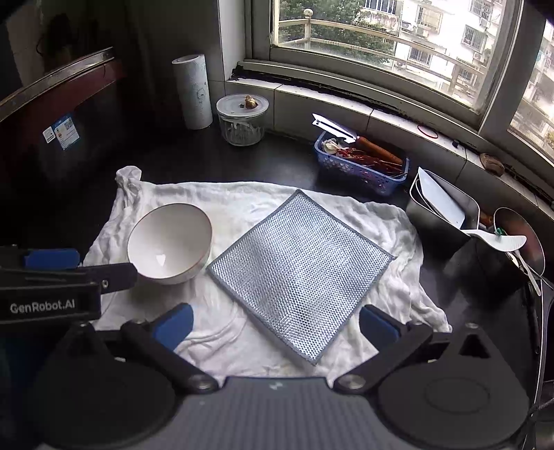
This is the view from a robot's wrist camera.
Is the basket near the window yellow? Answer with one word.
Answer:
No
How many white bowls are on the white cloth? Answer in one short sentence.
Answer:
There is one white bowl on the cloth.
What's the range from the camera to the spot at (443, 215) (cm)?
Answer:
35 cm.
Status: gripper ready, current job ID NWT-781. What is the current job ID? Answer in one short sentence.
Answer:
The current job ID is NWT-781.
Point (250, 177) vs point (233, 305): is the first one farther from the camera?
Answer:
Yes.
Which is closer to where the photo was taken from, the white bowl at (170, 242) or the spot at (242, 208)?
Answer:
The white bowl.
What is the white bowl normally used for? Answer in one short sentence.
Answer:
It is normally used for holding food.
